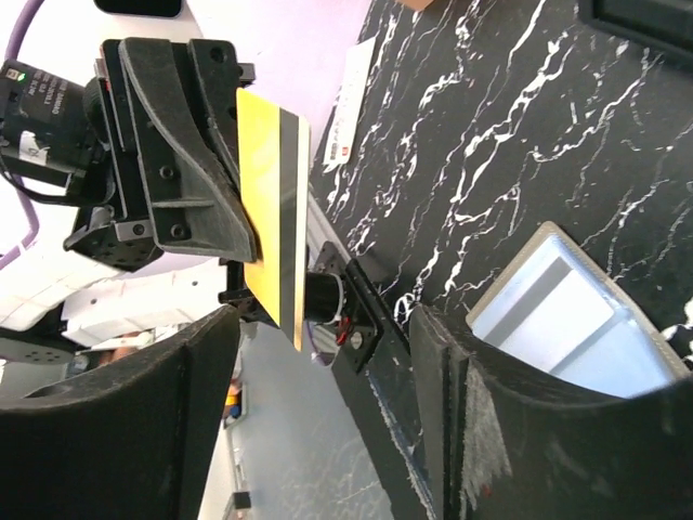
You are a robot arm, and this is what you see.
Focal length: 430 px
Query: Camera distance of the surface at 558,203?
A. 572 mm
B. 293 mm
Result: B
Query: What's the camera's distance to the surface at 301,389?
A. 625 mm
B. 3532 mm
C. 1113 mm
D. 1983 mm
Result: A
Query: Depth of the surface at 393,83 from the viewer?
A. 518 mm
B. 79 mm
C. 277 mm
D. 148 mm
Result: A
